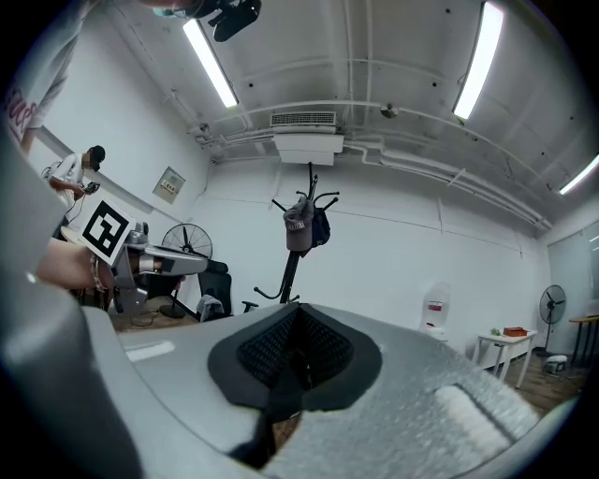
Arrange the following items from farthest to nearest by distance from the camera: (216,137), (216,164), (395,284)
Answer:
1. (216,164)
2. (216,137)
3. (395,284)

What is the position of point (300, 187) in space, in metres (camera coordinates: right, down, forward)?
(0.018, -0.748, 2.160)

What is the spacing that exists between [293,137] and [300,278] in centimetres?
183.4

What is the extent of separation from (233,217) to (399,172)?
282.7 cm

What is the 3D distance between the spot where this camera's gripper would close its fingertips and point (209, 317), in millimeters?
1450

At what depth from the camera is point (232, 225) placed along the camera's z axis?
7.005 feet

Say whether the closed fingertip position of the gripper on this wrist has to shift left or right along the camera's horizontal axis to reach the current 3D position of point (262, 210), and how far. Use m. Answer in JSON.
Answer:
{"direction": "left", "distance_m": 0.569}

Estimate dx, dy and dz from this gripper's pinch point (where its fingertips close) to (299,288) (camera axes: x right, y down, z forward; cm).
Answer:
(1.0, 59.3, 153.7)

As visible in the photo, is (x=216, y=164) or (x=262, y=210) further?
(x=216, y=164)

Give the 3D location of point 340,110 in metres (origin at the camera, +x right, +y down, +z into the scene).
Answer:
(0.563, -1.731, 1.556)

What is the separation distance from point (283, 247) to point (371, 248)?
112.8cm

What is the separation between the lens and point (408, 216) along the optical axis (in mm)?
1680

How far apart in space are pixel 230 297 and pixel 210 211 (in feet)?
5.223

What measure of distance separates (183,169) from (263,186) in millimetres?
1644

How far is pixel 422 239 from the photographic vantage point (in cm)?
153.8

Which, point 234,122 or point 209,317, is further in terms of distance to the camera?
point 234,122

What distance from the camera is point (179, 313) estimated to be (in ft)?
5.201

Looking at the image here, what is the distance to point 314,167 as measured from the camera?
2.252m

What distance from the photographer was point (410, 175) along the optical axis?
1.882 m

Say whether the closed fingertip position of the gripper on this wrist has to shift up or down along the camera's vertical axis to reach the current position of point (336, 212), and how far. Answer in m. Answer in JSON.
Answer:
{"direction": "up", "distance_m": 0.359}

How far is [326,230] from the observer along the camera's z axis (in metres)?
0.714

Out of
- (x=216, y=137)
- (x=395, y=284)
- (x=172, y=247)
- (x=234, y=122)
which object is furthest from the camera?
(x=216, y=137)

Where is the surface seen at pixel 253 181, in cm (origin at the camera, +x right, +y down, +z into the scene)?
(-83.8, -97.4, 239.0)

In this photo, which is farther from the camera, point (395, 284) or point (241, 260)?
point (241, 260)

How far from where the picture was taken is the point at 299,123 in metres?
1.499

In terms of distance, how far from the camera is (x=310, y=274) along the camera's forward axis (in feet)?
5.514

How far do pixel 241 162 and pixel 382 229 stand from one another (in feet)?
9.363
